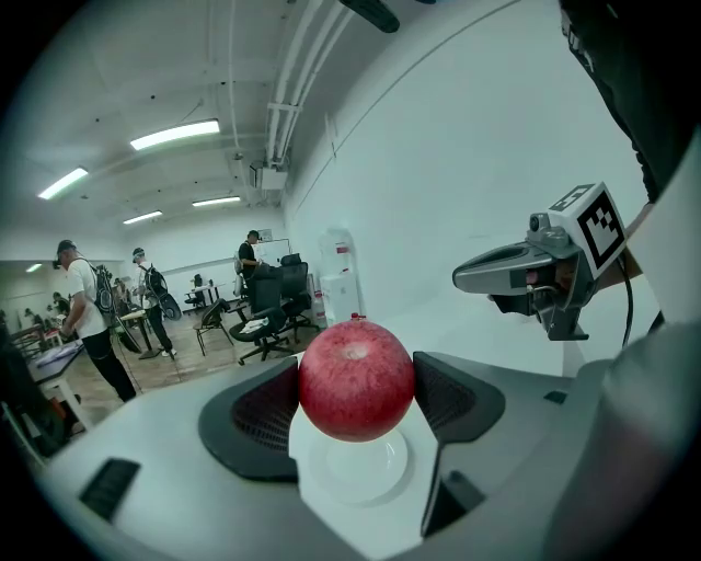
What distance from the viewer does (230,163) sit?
2.649m

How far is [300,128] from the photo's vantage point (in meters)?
2.182

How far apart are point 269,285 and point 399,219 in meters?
1.523

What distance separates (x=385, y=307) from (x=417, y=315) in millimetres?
642

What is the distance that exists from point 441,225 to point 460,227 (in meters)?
0.104

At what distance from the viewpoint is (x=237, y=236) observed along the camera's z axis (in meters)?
4.309

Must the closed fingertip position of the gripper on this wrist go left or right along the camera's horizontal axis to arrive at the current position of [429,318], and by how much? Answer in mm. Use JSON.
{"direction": "right", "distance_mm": 307}

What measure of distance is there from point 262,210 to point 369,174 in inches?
189.34

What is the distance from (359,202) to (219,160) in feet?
11.367

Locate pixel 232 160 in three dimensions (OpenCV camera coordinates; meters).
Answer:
(-2.516, -2.488, 2.577)

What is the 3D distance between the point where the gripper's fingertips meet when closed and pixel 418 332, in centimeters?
50.7

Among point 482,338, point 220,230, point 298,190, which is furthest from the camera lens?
point 220,230

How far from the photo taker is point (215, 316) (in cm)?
196.9

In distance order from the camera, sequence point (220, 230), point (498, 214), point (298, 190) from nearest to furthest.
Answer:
point (498, 214) < point (298, 190) < point (220, 230)

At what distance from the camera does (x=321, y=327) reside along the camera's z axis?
2.327 metres

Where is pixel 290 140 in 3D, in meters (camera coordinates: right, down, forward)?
(-1.208, -2.704, 2.571)

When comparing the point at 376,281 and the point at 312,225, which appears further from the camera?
the point at 312,225

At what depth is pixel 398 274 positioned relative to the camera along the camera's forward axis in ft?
3.682

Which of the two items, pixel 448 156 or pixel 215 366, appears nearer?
pixel 448 156

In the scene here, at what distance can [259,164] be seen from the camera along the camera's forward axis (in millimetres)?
2548

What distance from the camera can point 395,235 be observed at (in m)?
1.073

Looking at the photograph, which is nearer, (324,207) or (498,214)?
(498,214)

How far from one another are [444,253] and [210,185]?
5.119 m

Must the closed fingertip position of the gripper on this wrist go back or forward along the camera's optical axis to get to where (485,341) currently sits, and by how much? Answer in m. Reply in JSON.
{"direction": "forward", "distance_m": 0.290}

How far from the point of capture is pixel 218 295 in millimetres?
3790

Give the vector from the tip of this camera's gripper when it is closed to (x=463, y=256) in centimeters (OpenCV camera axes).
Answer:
(51.8, -15.6, 58.4)

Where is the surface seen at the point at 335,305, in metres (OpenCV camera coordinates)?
(-0.157, 0.247, 1.522)
